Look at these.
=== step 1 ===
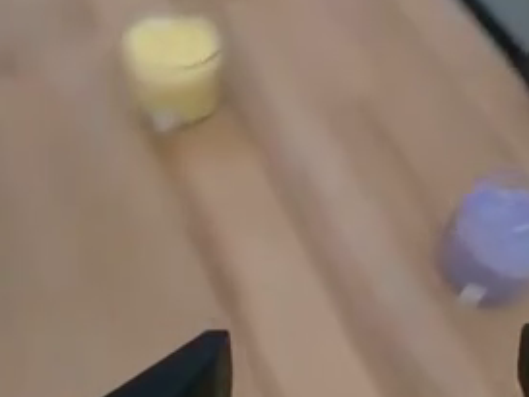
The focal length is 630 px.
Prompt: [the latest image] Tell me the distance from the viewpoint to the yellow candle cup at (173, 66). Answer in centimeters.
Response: 30.0 centimeters.

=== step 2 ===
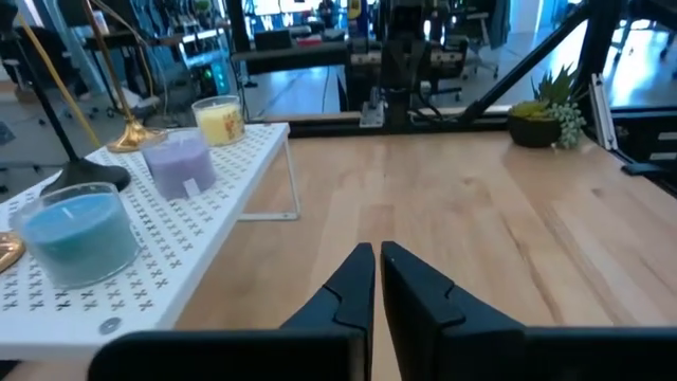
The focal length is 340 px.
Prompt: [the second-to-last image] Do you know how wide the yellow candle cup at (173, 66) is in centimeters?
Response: 4.5 centimeters.

